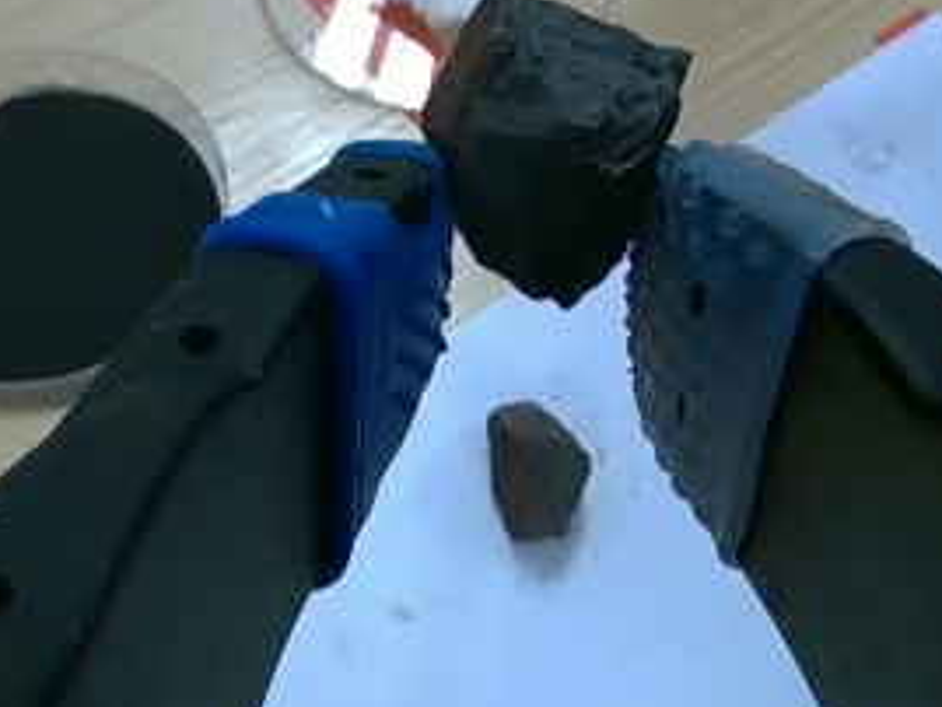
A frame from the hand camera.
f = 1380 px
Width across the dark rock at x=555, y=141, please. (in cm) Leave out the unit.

2.4

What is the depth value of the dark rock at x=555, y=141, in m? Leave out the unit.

0.133

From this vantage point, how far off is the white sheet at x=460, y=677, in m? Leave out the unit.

0.261

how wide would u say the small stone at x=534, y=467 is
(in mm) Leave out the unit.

19

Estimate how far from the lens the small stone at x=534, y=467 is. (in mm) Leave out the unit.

266

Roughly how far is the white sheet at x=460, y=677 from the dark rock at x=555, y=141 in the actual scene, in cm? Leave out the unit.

16.1

